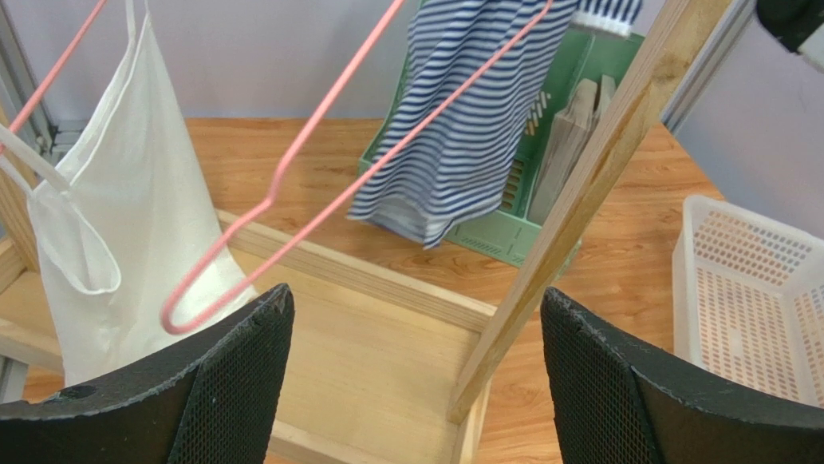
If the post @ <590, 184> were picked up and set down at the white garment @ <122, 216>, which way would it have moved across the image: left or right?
left
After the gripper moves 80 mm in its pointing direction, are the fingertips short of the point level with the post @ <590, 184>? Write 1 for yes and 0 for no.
1
